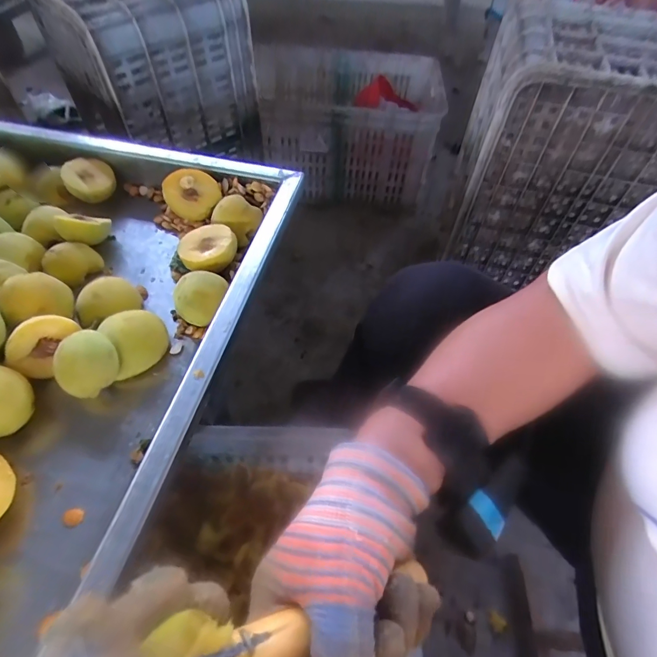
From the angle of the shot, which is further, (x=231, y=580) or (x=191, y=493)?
(x=191, y=493)

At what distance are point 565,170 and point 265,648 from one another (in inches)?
26.25

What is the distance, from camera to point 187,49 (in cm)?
68.3

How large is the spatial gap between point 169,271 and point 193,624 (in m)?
0.366

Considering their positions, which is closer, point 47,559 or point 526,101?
point 47,559

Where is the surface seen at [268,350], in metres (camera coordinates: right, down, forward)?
(-0.127, 0.047, 0.870)

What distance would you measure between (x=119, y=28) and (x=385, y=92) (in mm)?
609

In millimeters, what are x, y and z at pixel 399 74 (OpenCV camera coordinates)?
(189, -673, 1081)

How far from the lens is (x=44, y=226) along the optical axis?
0.469 m

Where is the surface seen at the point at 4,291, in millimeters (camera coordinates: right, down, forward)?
(-288, -33, 363)

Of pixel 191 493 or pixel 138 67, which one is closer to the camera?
pixel 191 493

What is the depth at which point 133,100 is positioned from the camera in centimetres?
67.9

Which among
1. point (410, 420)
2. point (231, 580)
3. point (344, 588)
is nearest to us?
point (344, 588)

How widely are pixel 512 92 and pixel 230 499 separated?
638 mm

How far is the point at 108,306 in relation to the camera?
40.7 cm

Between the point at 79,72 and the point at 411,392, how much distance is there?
84.1 cm

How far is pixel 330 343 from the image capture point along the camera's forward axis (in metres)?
0.911

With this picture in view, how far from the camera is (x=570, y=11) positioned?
62.6 centimetres

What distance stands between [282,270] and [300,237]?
0.094 meters

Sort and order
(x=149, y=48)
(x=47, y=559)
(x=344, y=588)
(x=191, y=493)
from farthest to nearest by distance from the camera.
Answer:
(x=149, y=48), (x=191, y=493), (x=47, y=559), (x=344, y=588)

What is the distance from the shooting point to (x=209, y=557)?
47.8cm

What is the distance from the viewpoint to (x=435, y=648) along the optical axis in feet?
1.827

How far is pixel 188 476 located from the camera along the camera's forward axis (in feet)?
1.717
